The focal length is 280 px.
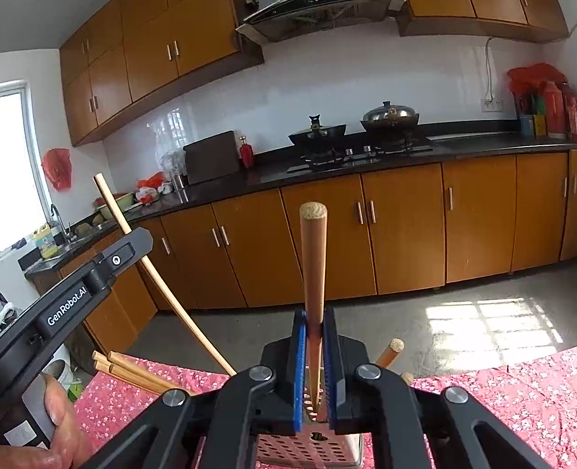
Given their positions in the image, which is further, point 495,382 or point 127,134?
point 127,134

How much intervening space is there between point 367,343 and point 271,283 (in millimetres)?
609

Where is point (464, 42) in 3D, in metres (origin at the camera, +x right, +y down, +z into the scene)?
(1.077, -1.257, 1.223)

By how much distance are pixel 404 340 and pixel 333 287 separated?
1.569 feet

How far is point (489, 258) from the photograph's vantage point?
120.9cm

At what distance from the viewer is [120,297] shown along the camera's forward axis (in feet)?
5.068

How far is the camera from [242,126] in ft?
5.853

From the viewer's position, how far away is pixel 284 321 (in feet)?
5.015

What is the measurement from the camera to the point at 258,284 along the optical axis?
1.561 m

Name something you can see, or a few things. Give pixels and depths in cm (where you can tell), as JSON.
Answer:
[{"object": "concrete floor", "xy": [406, 316], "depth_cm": 128.8}, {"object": "red flowered cloth", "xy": [543, 408]}, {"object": "thicker wooden stick", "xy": [314, 261], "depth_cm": 8.9}]

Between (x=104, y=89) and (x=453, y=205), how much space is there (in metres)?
2.296

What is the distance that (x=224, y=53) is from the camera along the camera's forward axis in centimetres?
127.3

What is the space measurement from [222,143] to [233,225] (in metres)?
0.692

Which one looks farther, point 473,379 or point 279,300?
point 279,300

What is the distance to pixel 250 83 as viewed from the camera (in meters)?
1.661

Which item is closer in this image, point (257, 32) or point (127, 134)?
point (257, 32)

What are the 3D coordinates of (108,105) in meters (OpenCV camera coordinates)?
(-1.282, -0.907, 1.531)

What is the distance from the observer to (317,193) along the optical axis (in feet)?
4.200
